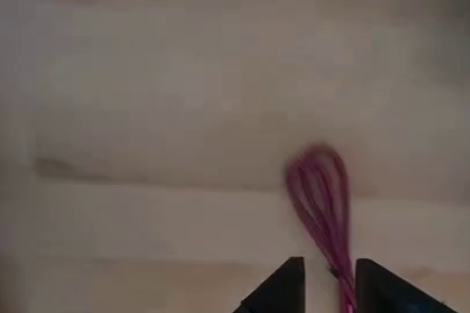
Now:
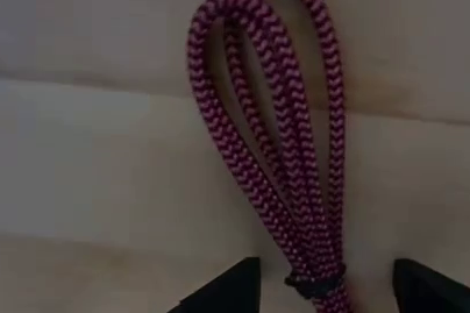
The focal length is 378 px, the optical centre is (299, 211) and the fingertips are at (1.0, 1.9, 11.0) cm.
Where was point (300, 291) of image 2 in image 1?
[334, 275]
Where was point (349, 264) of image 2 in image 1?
[351, 260]
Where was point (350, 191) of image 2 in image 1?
[352, 227]
